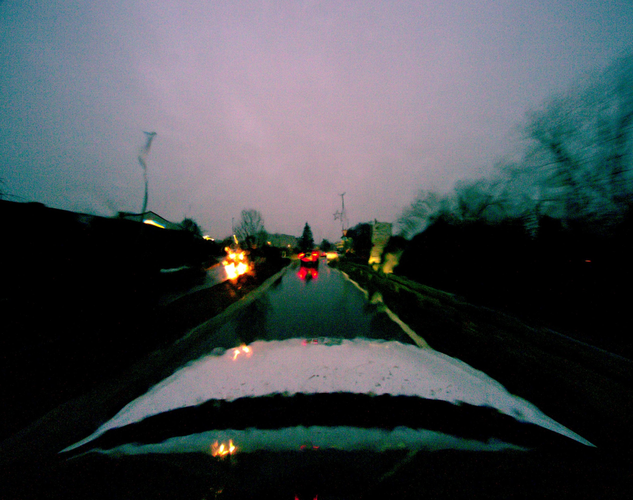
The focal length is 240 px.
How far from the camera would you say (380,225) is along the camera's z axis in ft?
42.2

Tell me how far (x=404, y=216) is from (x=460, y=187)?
11.9 feet

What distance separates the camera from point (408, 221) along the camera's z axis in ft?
51.7

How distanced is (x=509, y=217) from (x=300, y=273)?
18.7 m

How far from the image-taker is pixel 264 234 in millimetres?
11828

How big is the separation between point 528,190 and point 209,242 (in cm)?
2671

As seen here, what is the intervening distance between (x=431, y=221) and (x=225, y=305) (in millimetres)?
7191

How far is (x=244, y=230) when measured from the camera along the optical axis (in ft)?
39.3

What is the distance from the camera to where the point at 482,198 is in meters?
8.09

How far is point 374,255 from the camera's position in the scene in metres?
12.9

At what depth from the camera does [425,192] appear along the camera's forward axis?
50.0ft

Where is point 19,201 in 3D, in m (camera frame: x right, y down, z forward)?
(-11.56, -1.78, 9.09)

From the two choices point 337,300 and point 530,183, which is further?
point 337,300

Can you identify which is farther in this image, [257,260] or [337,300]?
[337,300]

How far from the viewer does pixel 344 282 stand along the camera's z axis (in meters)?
27.9

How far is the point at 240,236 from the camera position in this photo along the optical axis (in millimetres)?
11692

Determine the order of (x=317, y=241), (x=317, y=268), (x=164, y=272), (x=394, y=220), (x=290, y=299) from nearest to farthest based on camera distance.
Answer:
(x=164, y=272), (x=290, y=299), (x=394, y=220), (x=317, y=268), (x=317, y=241)

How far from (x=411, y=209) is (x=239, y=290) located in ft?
37.9

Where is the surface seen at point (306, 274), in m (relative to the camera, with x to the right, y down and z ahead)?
(-1.53, 2.67, 24.48)

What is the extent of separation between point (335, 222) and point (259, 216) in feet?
54.5

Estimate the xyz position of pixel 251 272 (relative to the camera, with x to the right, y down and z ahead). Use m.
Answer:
(-3.47, 1.16, 11.80)

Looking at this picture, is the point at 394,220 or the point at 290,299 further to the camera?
the point at 394,220

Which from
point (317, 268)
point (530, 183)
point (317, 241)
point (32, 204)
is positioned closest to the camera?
point (530, 183)
